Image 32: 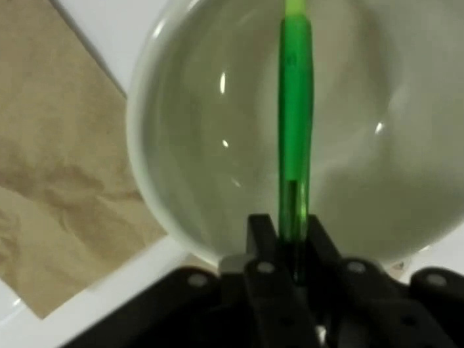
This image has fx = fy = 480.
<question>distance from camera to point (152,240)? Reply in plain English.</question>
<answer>I'd estimate 0.242 m.</answer>
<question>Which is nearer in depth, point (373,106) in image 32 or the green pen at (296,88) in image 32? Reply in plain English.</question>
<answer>Looks like the green pen at (296,88) in image 32.</answer>
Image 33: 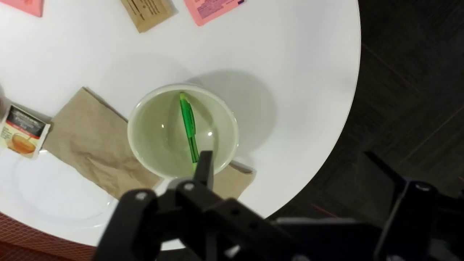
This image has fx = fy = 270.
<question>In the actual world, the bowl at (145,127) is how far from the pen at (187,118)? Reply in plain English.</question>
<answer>0.054 m or so.</answer>
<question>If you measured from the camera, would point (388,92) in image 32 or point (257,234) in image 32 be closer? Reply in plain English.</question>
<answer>Point (257,234) in image 32 is in front.</answer>
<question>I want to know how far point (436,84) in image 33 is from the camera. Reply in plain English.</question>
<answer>Its depth is about 1.300 m.</answer>
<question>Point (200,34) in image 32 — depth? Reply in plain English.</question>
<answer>0.178 m, roughly.</answer>
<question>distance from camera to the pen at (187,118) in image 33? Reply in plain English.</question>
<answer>Around 0.347 m.</answer>
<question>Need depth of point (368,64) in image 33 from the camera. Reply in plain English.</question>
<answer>About 1.222 m from the camera.</answer>
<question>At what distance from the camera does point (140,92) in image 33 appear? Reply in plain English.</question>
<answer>Roughly 0.352 m from the viewpoint.</answer>
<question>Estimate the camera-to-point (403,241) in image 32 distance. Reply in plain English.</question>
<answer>It's roughly 0.192 m from the lens.</answer>
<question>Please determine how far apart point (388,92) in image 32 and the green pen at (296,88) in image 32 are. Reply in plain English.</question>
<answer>roughly 0.068 m</answer>
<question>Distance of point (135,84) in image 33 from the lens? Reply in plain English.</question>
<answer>Around 0.345 m.</answer>
